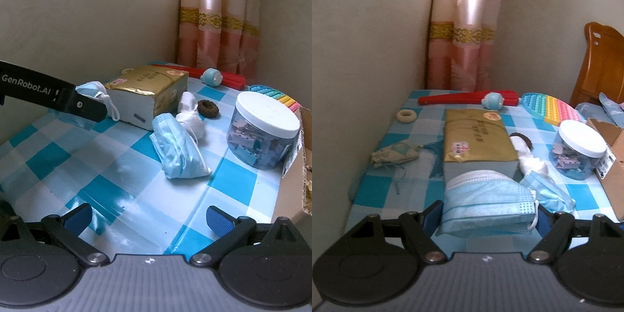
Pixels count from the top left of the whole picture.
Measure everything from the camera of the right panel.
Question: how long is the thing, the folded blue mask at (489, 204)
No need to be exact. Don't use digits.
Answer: Sixty-eight millimetres.

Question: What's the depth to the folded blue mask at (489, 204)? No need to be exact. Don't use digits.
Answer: One hundred twenty-one millimetres.

